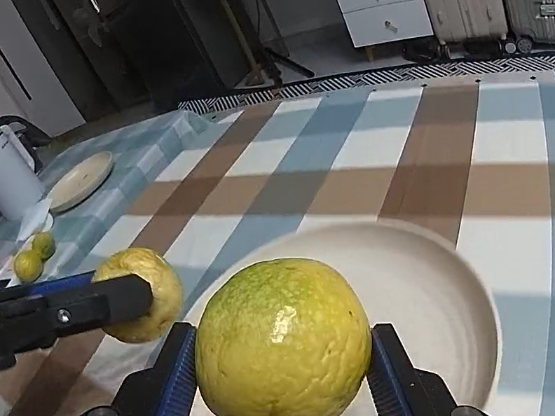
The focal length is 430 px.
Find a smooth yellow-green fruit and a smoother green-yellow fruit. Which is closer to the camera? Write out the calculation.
Smooth yellow-green fruit: at (283, 339), depth: about 9.3 cm
Smoother green-yellow fruit: at (26, 266), depth: about 66.0 cm
Comparison: 9.3 < 66.0
Closer: smooth yellow-green fruit
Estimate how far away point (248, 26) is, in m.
2.06
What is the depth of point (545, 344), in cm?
19.3
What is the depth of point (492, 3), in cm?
126.3
